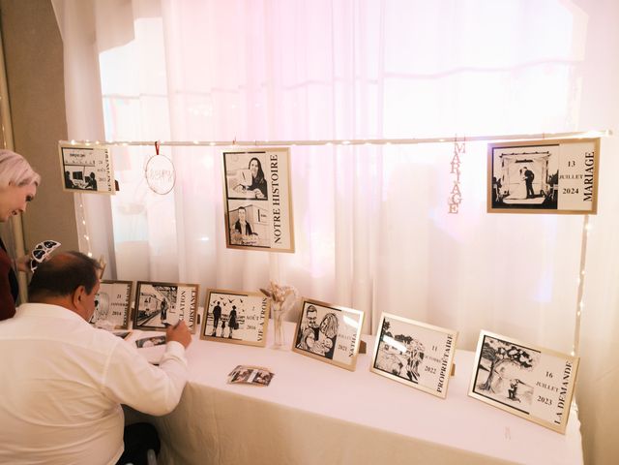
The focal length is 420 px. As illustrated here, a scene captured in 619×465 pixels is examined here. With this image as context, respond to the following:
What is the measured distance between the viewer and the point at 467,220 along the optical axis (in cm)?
158

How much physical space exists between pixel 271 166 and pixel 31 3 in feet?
6.25

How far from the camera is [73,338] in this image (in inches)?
43.9

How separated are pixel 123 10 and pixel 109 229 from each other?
3.67ft

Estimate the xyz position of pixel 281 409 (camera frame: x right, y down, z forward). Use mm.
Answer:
(-85, 546, 1309)

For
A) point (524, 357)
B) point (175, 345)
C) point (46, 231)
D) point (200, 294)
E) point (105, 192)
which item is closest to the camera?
point (524, 357)

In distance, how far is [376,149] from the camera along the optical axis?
1.66 meters

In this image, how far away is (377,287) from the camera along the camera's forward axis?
5.87 ft

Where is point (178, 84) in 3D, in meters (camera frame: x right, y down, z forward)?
(-0.60, -0.67, 1.93)

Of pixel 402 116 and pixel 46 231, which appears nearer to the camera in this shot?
pixel 402 116

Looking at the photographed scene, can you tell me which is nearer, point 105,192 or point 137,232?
point 105,192

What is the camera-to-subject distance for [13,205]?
1585mm

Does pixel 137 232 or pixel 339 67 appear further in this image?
pixel 137 232

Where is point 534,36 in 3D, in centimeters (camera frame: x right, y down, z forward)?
(75, -65, 141)

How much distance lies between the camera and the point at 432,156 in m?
1.60

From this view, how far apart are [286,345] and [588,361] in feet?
3.67

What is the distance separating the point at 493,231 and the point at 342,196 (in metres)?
0.59

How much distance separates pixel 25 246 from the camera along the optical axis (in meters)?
2.67

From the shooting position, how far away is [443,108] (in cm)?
157

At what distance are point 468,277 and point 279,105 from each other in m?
1.05

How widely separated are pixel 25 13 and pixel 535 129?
8.73 ft

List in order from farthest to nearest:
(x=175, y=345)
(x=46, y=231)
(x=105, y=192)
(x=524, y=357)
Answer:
(x=46, y=231)
(x=105, y=192)
(x=175, y=345)
(x=524, y=357)

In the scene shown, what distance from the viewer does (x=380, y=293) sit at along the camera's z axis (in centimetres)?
179
